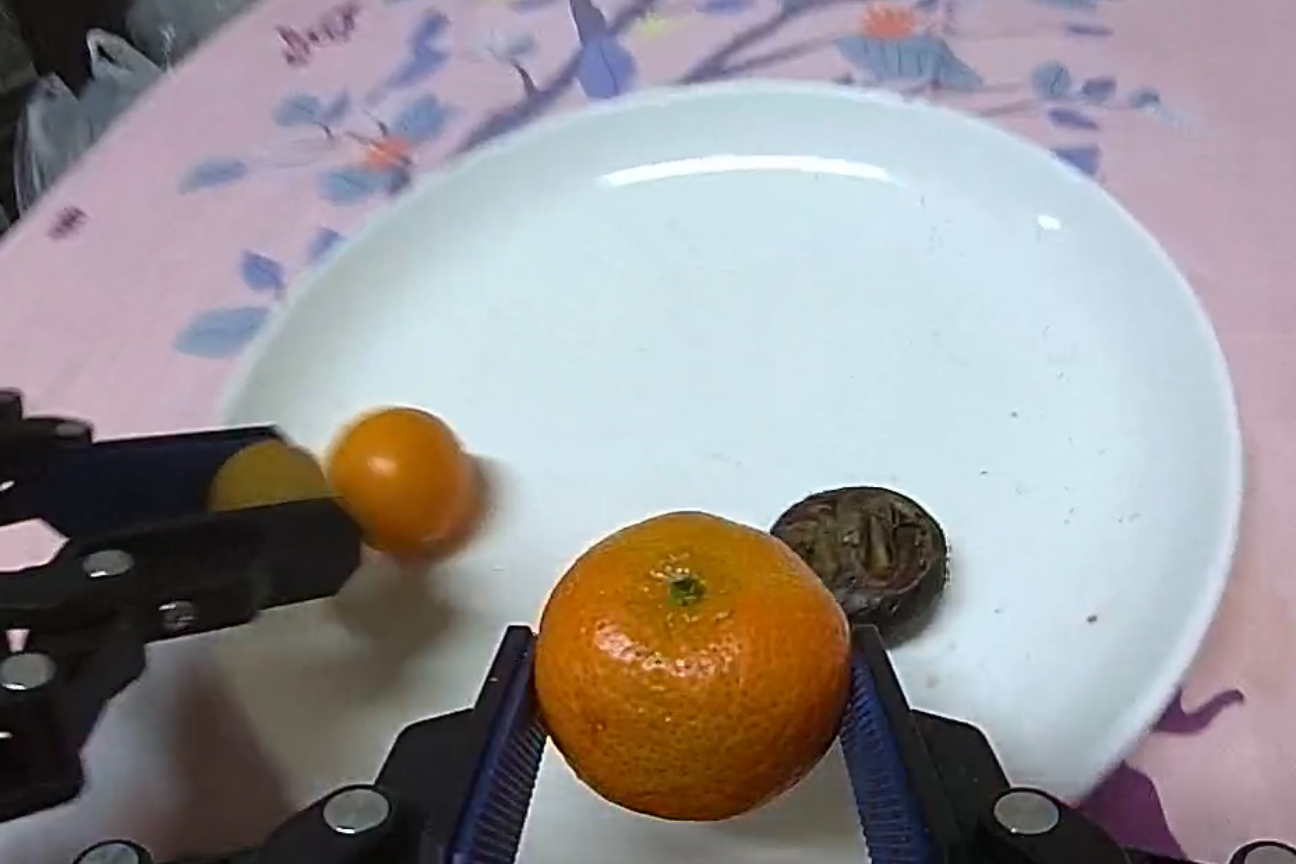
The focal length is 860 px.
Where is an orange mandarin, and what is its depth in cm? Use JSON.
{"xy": [694, 663], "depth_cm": 10.1}
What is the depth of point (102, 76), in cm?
93.8
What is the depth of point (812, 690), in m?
0.10
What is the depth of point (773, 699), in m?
0.10
